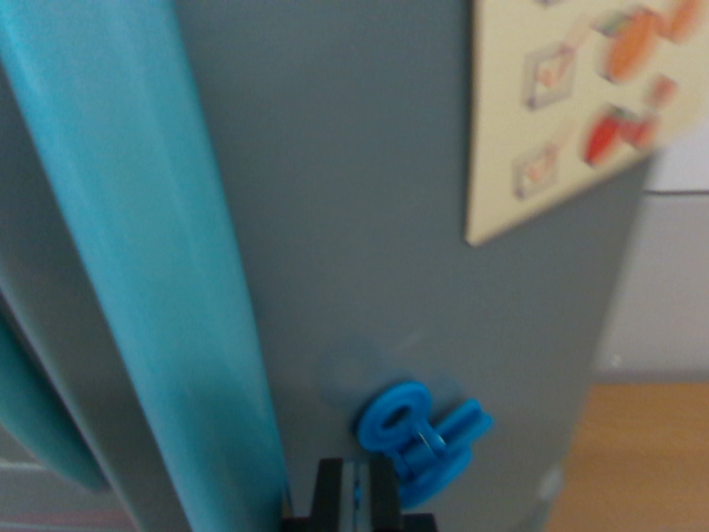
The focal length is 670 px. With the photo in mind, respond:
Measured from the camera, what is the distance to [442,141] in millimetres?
138

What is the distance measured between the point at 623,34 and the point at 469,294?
0.07 m

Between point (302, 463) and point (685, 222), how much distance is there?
0.33m

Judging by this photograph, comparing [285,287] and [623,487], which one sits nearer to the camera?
[285,287]

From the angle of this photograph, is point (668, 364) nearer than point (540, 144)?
No

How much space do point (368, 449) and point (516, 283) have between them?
0.06 metres

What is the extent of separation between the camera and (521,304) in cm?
18.7

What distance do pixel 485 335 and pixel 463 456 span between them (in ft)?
0.12

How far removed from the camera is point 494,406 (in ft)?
0.70

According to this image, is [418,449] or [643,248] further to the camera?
[643,248]

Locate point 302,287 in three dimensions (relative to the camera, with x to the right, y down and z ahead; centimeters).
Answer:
(-1.2, 0.3, 14.6)

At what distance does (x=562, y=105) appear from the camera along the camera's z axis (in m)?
0.14

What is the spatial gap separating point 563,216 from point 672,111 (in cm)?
3.4

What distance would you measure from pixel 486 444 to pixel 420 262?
0.310 ft

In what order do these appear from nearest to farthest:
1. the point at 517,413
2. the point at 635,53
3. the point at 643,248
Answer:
the point at 635,53, the point at 517,413, the point at 643,248

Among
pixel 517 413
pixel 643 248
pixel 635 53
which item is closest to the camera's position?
pixel 635 53

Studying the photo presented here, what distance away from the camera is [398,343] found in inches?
6.73

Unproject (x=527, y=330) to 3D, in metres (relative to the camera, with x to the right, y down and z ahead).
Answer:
(0.049, 0.017, 0.196)

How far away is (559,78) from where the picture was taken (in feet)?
0.44

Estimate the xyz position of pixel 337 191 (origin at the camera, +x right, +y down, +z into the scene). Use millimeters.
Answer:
(-4, -16, 134)

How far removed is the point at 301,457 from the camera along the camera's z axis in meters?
0.18

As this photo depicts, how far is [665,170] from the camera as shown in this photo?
39.0cm

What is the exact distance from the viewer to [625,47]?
137 mm
